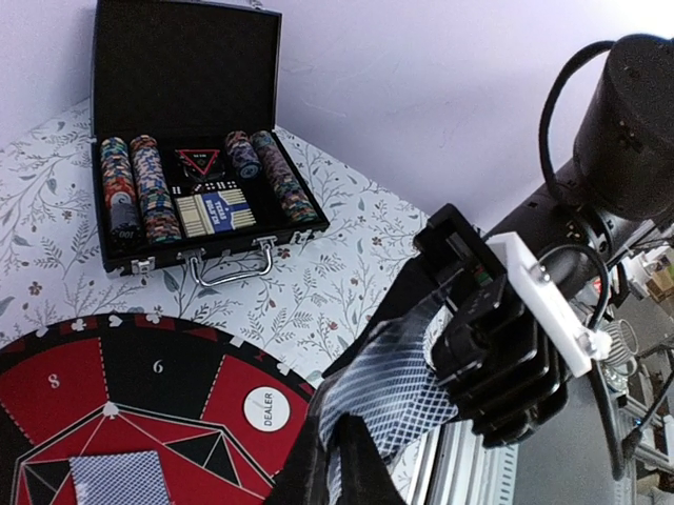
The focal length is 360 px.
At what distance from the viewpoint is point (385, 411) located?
11.3 cm

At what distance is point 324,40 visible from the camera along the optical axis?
568 mm

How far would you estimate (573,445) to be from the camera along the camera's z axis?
466 millimetres

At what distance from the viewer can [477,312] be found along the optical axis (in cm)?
8.3

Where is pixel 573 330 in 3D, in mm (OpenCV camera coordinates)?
(67, 23, 84)

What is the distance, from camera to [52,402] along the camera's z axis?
24.1cm

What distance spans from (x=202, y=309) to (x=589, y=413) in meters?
0.715

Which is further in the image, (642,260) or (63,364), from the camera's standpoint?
(642,260)

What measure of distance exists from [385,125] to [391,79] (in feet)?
0.302

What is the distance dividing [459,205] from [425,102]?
219 millimetres

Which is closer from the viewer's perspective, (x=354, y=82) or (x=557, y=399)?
(x=557, y=399)

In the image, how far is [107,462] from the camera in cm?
23.4

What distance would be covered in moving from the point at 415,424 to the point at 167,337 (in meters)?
0.292

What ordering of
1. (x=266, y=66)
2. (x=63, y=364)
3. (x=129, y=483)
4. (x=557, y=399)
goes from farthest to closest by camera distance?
(x=266, y=66), (x=63, y=364), (x=129, y=483), (x=557, y=399)

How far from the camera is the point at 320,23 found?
1.799ft

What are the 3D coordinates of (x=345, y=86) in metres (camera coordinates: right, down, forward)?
(0.023, -0.296, 0.615)

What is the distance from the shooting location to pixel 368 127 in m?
0.652
